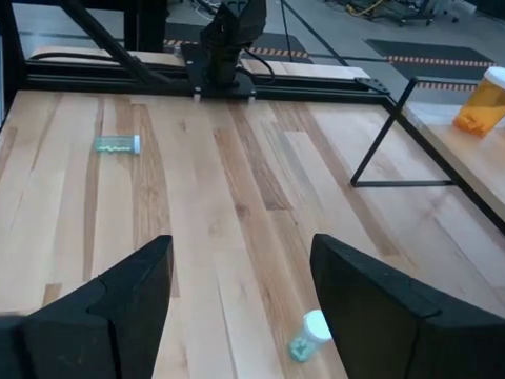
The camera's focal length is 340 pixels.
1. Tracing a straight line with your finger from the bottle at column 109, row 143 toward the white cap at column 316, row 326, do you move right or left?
right
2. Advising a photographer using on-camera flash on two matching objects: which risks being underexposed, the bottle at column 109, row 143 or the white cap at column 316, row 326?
the bottle
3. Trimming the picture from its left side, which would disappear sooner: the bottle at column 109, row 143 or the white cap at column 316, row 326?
the bottle
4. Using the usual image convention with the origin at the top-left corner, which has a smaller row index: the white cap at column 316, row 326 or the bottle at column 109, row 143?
the bottle
